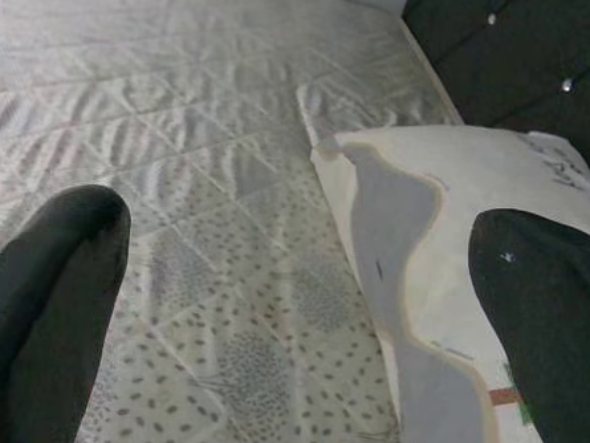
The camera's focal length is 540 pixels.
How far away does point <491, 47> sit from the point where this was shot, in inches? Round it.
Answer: Approximately 37 inches.
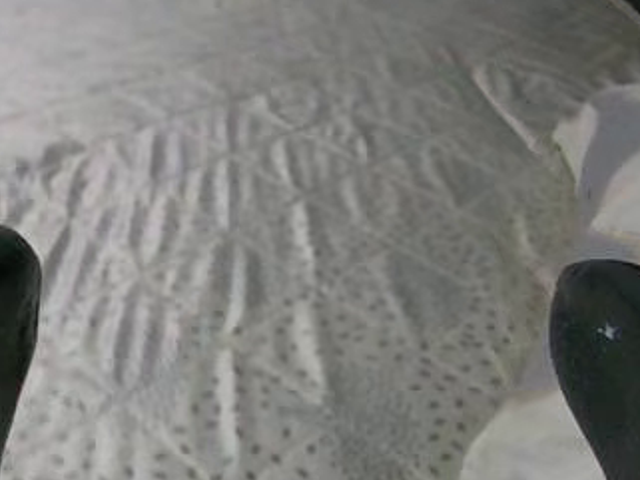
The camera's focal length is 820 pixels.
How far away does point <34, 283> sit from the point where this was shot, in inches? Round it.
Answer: Approximately 4 inches.
